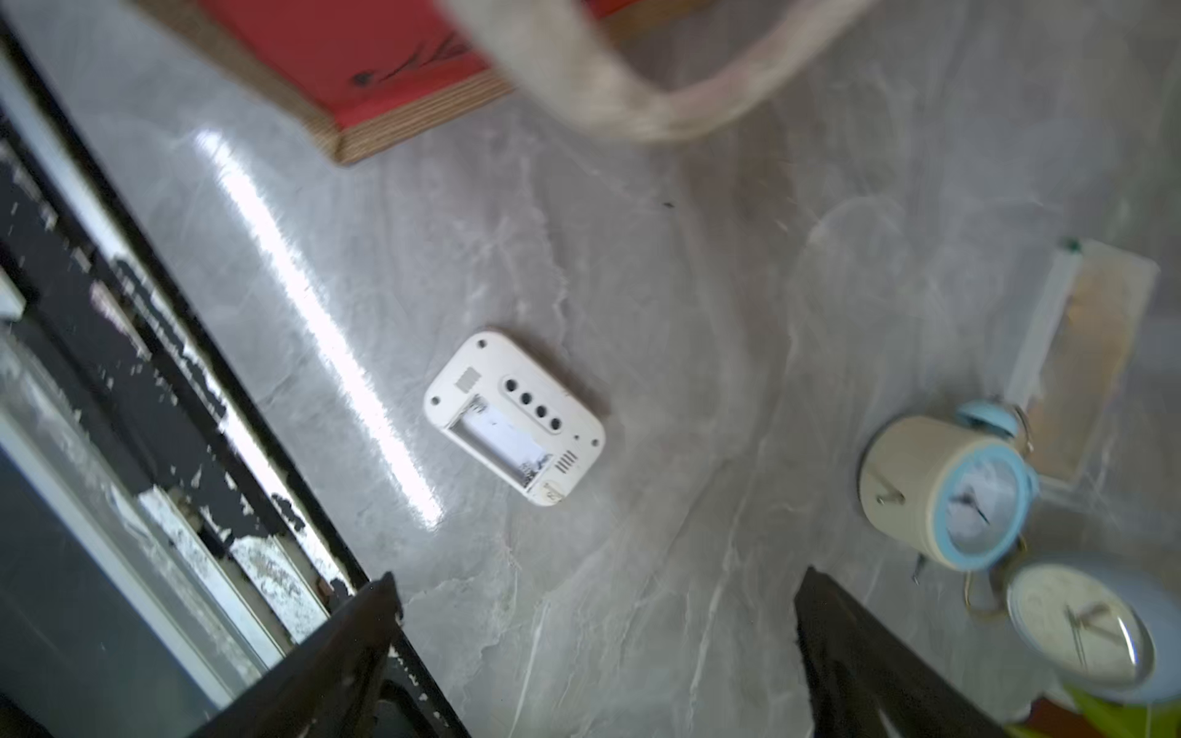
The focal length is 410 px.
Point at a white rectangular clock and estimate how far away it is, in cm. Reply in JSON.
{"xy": [515, 419], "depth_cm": 21.0}
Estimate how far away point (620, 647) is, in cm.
28.0
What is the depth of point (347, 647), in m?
0.074
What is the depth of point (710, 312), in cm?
25.7
